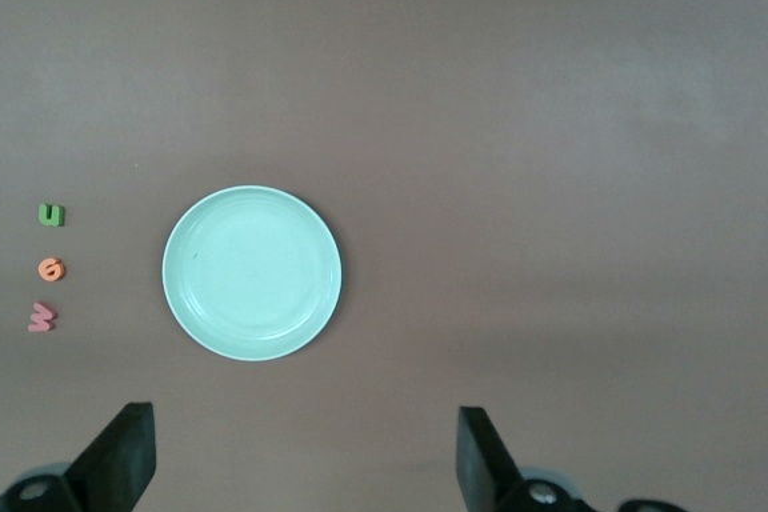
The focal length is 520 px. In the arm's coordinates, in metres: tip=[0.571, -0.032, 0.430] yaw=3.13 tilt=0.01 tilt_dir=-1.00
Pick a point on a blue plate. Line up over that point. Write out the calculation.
Blue plate: at (251, 255)
Going straight down, the gripper lands at: (334, 245)
Offset right in the image ≈ -0.095 m
Offset up in the image ≈ -0.013 m
Image right, in the arm's axes = (cos(yaw), sin(yaw)) = (cos(3.13), sin(3.13)) = (-1.000, 0.012)
Image up, in the arm's axes = (-sin(yaw), cos(yaw)) = (-0.012, -1.000)
Move = offset right × image right + offset up × image up = -0.095 × (-1.000, 0.012) + (-0.013) × (-0.012, -1.000) = (0.095, 0.012) m
New position = tip + move = (0.571, -0.032) + (0.095, 0.012) = (0.666, -0.020) m
Length of the move = √(0.095² + 0.012²) = 0.096 m
Already lined up (within 0.02 m)? 0.096 ≥ 0.02, so no
